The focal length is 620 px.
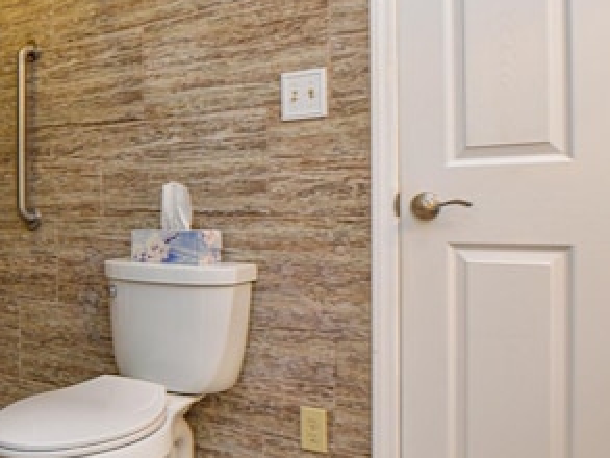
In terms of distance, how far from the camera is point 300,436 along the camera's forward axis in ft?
5.32

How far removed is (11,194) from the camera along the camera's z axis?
2.05 m

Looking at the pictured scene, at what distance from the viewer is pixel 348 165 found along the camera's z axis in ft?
5.10

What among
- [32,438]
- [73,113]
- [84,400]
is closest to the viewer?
[32,438]

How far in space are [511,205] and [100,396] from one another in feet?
3.34

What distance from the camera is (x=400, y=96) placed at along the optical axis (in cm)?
152

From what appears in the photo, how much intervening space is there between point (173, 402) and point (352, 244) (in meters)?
0.59

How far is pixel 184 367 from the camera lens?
1523 millimetres

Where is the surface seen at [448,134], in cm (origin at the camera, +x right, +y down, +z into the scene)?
(30, -21, 149)

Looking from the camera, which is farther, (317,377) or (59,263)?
(59,263)

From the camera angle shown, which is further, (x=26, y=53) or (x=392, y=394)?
(x=26, y=53)

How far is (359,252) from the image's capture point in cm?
155

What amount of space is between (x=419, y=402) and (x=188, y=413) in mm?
635

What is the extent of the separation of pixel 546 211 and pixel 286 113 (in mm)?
622

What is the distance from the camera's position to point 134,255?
5.36ft

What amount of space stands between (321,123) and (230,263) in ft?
1.43

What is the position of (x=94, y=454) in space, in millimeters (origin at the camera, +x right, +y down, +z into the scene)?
(-418, 451, 1170)

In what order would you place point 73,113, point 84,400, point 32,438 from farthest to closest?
point 73,113, point 84,400, point 32,438

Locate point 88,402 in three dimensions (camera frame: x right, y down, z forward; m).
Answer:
(-0.50, 0.41, 1.37)

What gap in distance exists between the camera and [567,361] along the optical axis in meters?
1.43

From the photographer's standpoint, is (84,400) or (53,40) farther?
(53,40)

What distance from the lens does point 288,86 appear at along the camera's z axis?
1.60 m

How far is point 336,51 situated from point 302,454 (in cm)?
102
